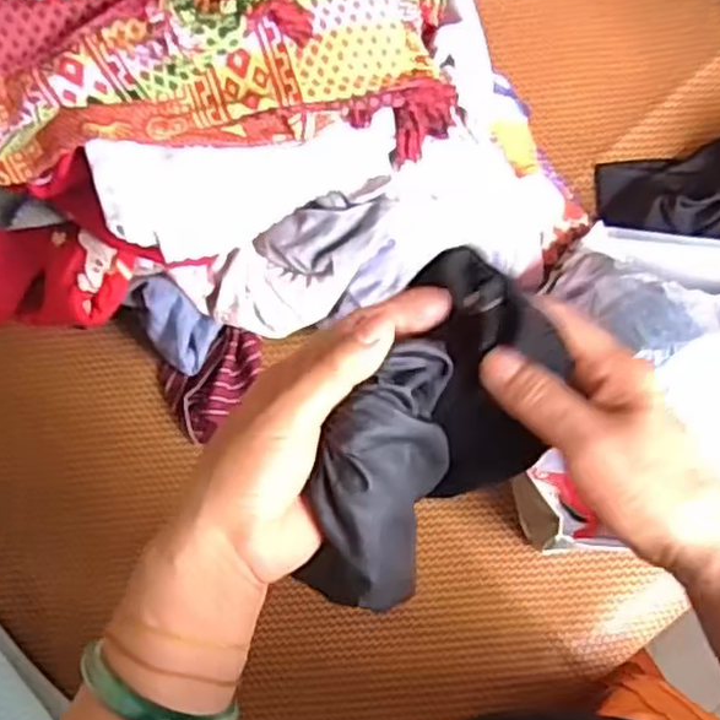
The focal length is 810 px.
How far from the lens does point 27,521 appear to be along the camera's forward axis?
885 millimetres

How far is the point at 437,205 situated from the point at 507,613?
412 millimetres

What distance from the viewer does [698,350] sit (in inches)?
28.31

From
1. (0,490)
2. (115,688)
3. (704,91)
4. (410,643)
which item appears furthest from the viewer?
(704,91)

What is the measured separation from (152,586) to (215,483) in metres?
0.051

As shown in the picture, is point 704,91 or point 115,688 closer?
point 115,688

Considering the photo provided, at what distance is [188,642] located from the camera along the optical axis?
32.1cm

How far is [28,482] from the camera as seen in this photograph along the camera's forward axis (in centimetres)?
88.8

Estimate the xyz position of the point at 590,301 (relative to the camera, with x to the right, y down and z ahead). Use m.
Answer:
(0.214, -0.048, 0.764)

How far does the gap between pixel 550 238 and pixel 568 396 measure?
0.548 metres

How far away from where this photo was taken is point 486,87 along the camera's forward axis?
877mm

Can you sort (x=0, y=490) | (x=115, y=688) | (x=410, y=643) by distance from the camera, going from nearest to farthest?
(x=115, y=688) < (x=410, y=643) < (x=0, y=490)

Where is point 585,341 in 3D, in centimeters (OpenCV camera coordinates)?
(9.7, -0.5, 34.8)

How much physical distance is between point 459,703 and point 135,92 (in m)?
0.636

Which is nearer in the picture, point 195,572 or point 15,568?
point 195,572

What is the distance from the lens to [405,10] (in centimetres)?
75.7

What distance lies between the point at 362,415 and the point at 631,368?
0.114m

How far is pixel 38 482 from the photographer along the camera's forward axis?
893 millimetres

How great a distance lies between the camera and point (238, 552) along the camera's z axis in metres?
0.328

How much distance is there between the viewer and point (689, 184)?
92.8 centimetres

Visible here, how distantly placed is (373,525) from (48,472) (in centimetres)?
66.3

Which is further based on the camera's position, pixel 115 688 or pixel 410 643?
pixel 410 643

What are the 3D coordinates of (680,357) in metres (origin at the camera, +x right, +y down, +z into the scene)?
(0.282, 0.003, 0.712)
